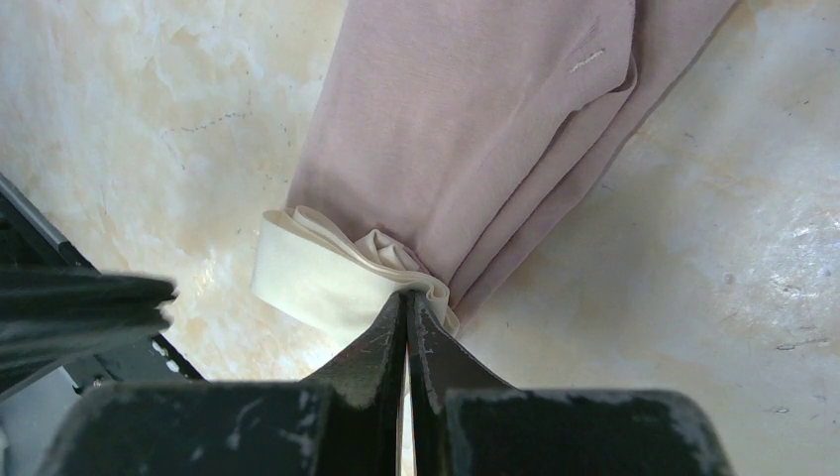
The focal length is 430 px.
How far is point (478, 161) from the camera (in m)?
0.130
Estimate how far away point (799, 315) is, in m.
0.101
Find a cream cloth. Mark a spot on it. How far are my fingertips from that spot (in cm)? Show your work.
Where the fingertips would meet: at (408, 300), depth ~ 14.9 cm
Cream cloth: at (328, 278), depth ~ 14.9 cm
Ahead = object depth - fingertip depth = 14.9 - 14.9 = 0.0 cm
Right of the fingertips ~ -2.8 cm
Down from the fingertips ~ -0.8 cm
Distance = sqrt(ahead**2 + right**2 + down**2) = sqrt(0.0**2 + (-2.8)**2 + (-0.8)**2) = 2.9 cm
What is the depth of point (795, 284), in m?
0.100
